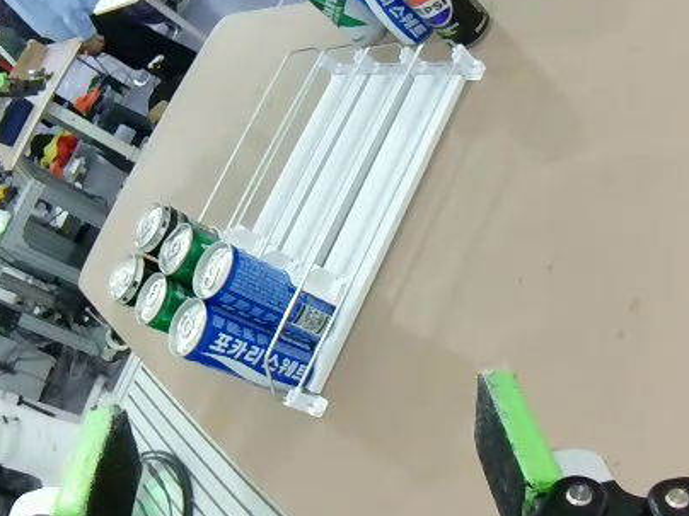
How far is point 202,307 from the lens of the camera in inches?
19.79

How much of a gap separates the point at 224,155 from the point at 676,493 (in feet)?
2.786

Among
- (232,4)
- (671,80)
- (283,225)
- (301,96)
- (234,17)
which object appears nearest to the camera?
(671,80)

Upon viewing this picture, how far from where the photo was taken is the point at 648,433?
1.181 ft

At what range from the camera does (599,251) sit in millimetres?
436

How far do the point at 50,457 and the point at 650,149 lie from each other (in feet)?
3.198

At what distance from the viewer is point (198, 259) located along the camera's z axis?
565 millimetres

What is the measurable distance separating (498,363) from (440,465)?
9.1 cm

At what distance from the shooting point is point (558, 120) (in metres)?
0.508

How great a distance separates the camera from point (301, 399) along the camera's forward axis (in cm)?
55.7

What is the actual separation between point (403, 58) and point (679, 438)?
1.589 ft

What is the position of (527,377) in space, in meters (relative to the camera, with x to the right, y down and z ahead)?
(0.135, 0.089, 0.439)

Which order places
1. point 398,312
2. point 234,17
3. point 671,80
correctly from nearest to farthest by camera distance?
point 671,80
point 398,312
point 234,17

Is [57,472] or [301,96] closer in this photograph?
[301,96]

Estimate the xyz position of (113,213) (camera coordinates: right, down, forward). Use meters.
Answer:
(-0.433, -0.081, 1.108)

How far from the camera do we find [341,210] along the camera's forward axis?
0.646 m

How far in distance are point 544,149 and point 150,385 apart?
2.682 feet

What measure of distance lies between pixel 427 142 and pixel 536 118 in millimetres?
116

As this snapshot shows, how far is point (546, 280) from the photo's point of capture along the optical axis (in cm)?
45.9

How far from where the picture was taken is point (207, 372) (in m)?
0.708

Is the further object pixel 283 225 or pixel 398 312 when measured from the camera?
pixel 283 225

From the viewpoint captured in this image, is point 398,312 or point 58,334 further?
point 58,334

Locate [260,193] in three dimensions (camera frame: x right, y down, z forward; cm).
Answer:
(-10.7, -8.2, 78.0)
